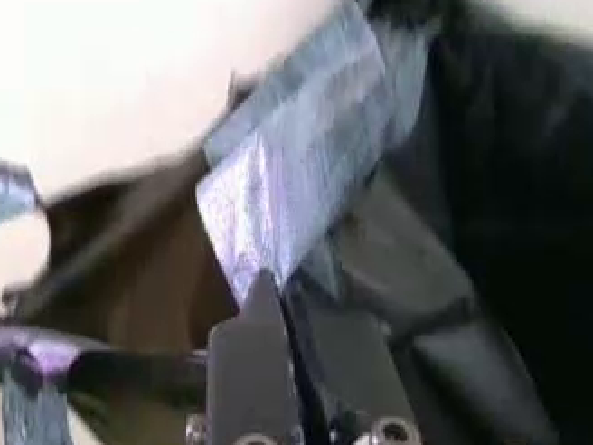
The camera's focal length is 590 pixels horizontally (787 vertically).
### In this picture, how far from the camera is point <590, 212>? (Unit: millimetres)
The depth at point <590, 212> is 392 millimetres.

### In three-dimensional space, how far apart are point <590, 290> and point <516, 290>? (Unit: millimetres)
The real-world distance between point <590, 290> and point <516, 290> is approximately 43 millimetres.

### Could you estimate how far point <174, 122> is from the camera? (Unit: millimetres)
Along the camera's viewing axis, point <174, 122> is 547 millimetres out.

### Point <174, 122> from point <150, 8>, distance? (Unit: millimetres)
The direct distance between point <174, 122> and point <150, 8> works out to 78 millimetres.

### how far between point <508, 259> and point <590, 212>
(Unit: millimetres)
The segment joining point <508, 259> and point <590, 212> has a length of 52 millimetres.

